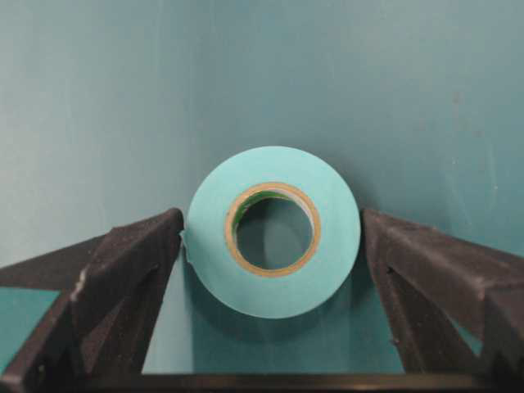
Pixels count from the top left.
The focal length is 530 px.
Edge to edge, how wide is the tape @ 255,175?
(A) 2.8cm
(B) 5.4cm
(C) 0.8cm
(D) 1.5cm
(B)
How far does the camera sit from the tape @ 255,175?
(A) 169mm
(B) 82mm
(A)
